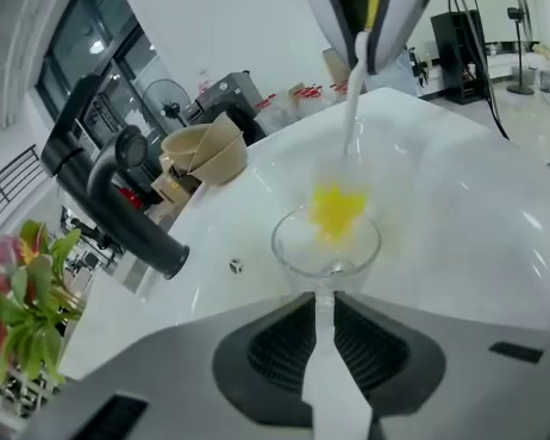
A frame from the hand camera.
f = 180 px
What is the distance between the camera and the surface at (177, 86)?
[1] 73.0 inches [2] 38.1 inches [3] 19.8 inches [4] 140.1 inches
[1]
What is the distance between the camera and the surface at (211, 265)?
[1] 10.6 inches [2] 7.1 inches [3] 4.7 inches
[2]
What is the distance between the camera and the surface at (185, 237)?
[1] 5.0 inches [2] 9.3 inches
[2]
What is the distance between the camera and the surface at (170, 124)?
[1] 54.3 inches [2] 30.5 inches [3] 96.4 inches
[3]
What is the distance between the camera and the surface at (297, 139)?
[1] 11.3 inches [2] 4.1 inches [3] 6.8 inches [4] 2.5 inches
[1]
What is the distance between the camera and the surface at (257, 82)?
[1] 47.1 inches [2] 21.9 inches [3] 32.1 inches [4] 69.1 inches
[4]
